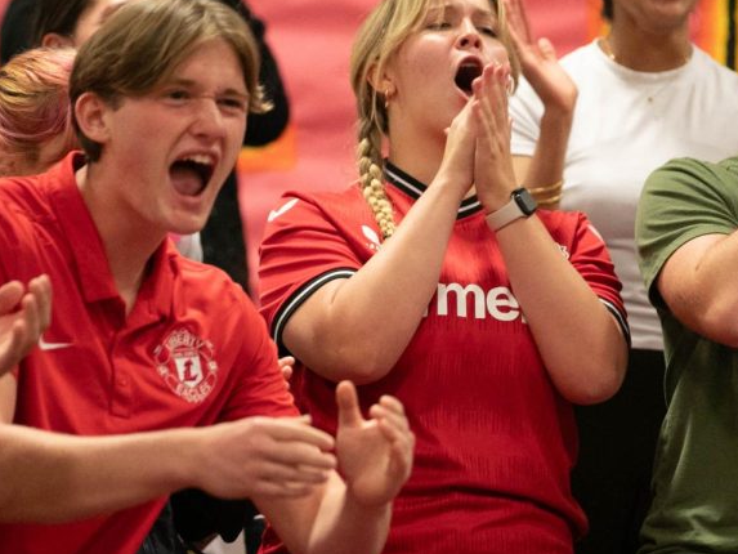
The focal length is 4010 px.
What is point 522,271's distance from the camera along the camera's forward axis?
626 cm

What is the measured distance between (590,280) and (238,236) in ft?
9.70

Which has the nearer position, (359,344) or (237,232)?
(359,344)

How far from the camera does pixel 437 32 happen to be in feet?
22.3

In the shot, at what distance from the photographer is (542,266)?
6.25 metres

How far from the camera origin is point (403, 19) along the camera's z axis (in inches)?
268

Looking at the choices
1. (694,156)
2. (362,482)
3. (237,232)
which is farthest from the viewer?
(237,232)

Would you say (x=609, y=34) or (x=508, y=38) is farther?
(x=609, y=34)

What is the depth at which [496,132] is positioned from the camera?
6406mm

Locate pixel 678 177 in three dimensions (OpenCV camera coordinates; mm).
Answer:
(508, -164, 6579)

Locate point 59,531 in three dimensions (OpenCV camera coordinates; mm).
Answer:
(-416, 342, 5396)

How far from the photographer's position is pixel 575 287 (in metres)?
6.28

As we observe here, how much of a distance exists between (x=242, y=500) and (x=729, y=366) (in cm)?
92

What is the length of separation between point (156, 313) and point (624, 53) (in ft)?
8.95

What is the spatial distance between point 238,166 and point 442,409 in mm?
4408

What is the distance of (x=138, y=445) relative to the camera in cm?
508

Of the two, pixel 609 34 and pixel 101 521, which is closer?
pixel 101 521

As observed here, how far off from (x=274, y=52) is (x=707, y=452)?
15.5ft

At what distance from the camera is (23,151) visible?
22.5 feet

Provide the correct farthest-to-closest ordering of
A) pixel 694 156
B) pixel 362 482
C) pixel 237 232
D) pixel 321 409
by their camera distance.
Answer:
1. pixel 237 232
2. pixel 694 156
3. pixel 321 409
4. pixel 362 482

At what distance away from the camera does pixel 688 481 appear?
20.6 ft

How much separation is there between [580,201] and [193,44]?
2.05 metres

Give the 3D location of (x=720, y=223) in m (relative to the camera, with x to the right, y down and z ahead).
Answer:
(0.56, -0.09, 6.41)
